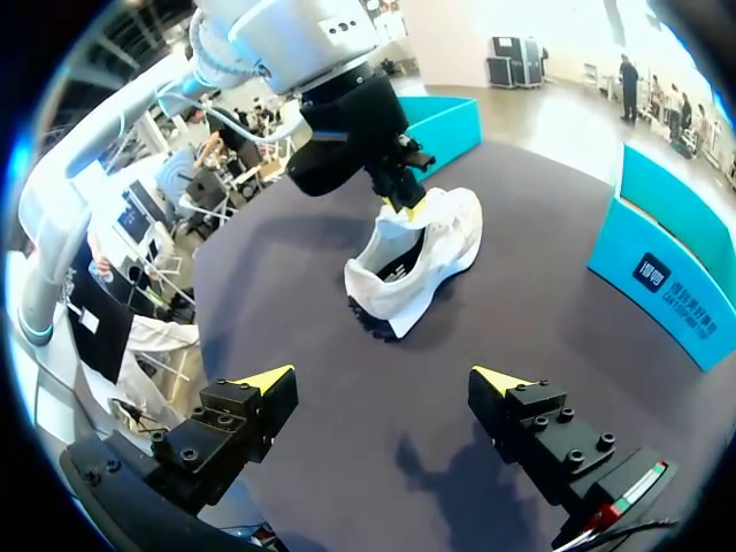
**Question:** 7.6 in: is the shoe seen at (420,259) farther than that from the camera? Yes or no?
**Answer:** yes

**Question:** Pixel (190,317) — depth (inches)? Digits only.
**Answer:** 69.1

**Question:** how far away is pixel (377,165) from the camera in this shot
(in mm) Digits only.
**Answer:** 209

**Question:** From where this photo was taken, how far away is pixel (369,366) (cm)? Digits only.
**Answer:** 31.9

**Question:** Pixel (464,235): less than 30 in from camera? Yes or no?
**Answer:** yes

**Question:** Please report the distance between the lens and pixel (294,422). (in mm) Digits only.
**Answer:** 293

